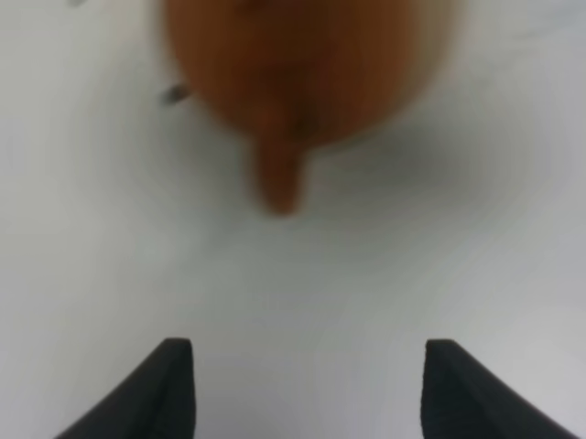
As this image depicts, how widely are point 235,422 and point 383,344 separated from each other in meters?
0.08

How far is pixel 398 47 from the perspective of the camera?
22.9 cm

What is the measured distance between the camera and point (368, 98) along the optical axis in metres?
0.23

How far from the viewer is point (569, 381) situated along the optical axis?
22.5cm

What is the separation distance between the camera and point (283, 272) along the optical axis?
0.25 m

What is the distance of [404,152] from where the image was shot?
0.24m

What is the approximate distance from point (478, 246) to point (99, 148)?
17.8 centimetres

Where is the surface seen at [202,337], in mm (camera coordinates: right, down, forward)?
(-44, 54, 256)

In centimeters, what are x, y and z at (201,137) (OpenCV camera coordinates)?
(-4.4, -3.9, 25.5)

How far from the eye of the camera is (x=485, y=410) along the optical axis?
0.09 meters

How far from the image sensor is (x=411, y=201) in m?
0.24

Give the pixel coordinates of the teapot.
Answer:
(302, 64)

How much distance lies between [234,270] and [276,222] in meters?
0.03

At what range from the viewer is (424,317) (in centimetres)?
23.6

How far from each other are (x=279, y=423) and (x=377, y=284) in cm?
7.7
